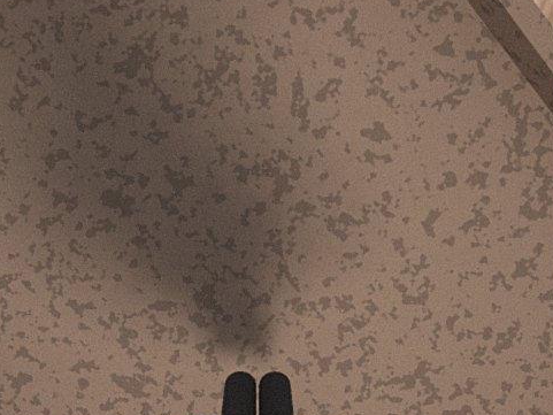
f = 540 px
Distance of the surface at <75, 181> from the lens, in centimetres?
15.7 centimetres
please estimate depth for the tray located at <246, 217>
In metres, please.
0.159 metres
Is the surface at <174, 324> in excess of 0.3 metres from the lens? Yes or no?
no
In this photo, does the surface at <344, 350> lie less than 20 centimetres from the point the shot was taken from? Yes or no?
yes
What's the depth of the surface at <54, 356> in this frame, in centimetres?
16.8 centimetres
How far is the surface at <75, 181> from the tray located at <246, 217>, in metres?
0.051 metres
